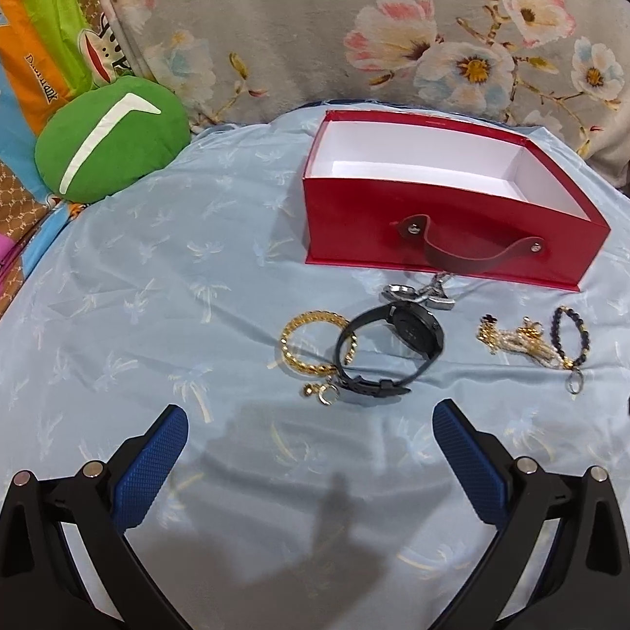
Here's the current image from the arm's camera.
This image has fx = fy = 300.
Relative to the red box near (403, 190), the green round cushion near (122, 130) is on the left in the image.
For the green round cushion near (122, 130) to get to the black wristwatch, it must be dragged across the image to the right.
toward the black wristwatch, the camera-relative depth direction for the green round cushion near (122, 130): closer
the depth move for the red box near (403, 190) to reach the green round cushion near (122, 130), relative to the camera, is farther
